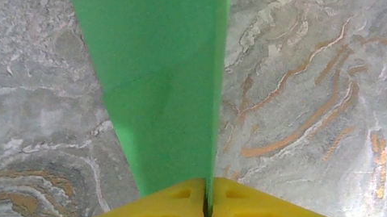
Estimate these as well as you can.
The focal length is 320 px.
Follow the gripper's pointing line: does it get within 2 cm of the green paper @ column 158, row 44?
no

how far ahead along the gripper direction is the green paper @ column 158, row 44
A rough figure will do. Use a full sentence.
Measured along the approach axis, the fingertips are short of the green paper @ column 158, row 44 by 4 cm.

